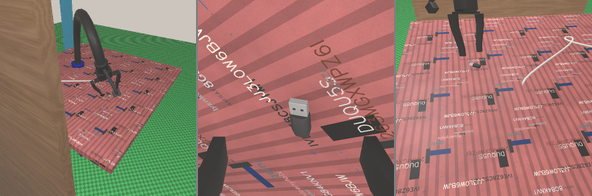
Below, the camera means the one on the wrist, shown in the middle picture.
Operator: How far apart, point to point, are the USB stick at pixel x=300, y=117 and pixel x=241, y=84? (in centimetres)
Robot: ~4.6 cm
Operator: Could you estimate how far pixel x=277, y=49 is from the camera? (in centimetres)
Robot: ~16.4 cm
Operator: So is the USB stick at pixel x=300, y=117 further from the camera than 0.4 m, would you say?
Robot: no
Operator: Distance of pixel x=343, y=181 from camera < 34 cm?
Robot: yes
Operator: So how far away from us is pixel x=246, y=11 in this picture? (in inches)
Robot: ~5.9 in
